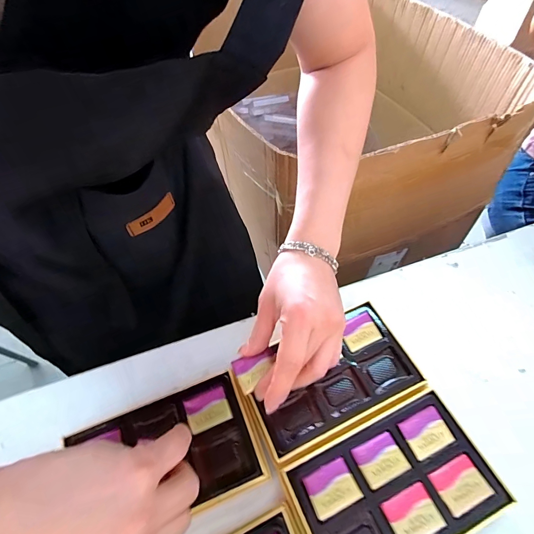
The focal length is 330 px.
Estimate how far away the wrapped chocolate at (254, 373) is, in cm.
29.6
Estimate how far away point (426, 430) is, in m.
0.289
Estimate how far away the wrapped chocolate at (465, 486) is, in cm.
27.1
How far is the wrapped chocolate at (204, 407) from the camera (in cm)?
31.1
